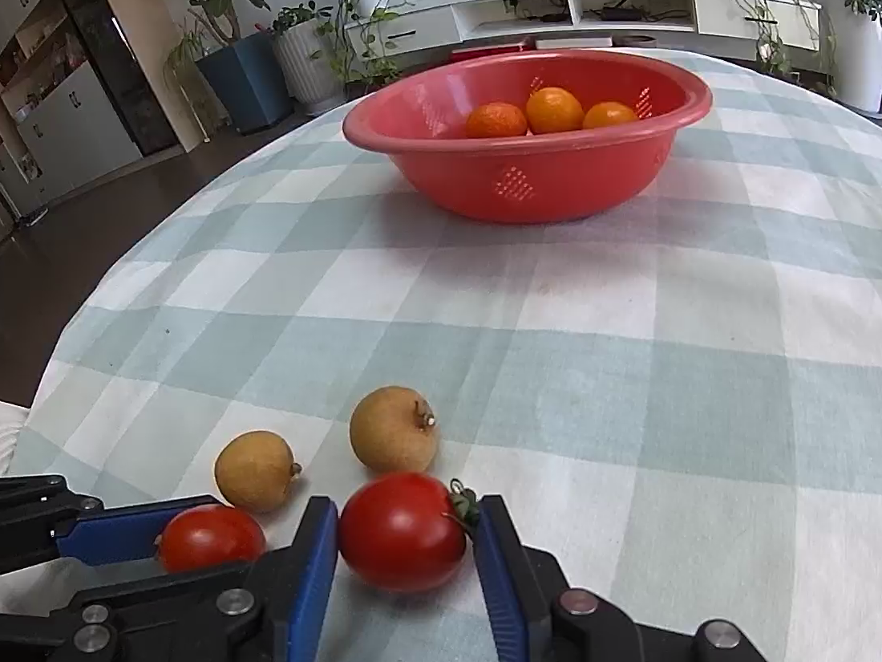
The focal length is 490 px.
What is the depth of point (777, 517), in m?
0.11
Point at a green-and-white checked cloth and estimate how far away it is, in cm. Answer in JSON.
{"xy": [755, 395], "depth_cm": 13.3}
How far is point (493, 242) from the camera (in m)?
0.23
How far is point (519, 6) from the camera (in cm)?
168.2
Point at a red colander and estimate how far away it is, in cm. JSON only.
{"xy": [551, 177], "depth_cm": 18.2}
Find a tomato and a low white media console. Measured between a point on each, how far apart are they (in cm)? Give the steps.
Tomato: at (399, 529), depth ≈ 11.0 cm
Low white media console: at (680, 14), depth ≈ 135.3 cm
Gap across the image ≈ 194.4 cm
Depth gap = 135.3 - 11.0 = 124.3 cm
Straight-line distance = sqrt(gap across the image^2 + depth gap^2) = sqrt(194.4^2 + 124.3^2) = 230.7 cm
